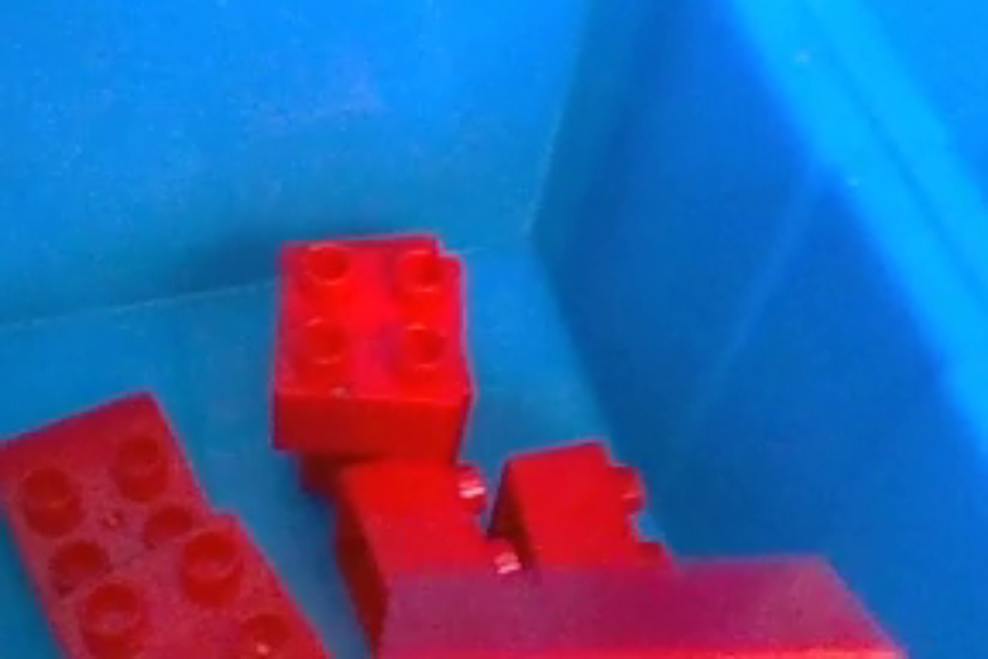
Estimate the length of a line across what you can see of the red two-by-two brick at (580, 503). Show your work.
Actual size ≈ 2.7 cm
Edge pixels: (494, 508), (641, 501)
Apparent size = √((641 - 494)² + (508 - 501)²) = 147 px
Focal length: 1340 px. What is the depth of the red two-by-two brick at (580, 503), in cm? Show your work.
Depth = focal length · actual size / apparent size = 1340 · 2.7 / 147 = 24.6 cm
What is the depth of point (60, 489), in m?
0.234
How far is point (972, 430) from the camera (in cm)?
17.3
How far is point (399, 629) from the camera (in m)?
0.087
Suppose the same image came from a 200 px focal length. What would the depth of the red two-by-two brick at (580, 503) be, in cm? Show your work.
Depth = focal length · actual size / apparent size = 200 · 2.7 / 147 = 3.7 cm
